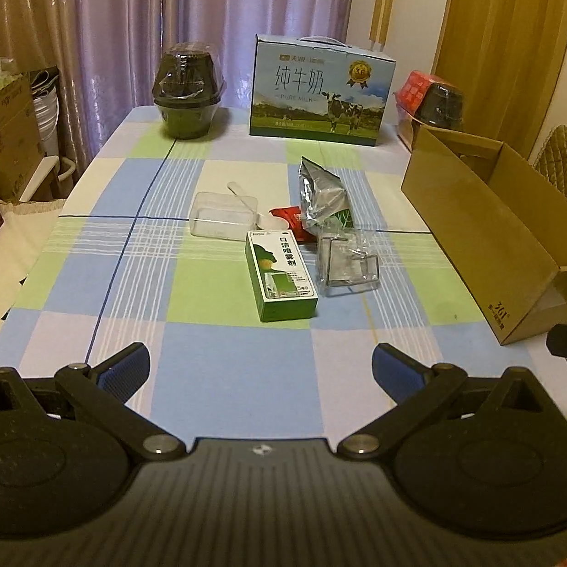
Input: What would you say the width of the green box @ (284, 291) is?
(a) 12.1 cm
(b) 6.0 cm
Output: b
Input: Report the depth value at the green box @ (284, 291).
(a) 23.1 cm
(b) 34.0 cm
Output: b
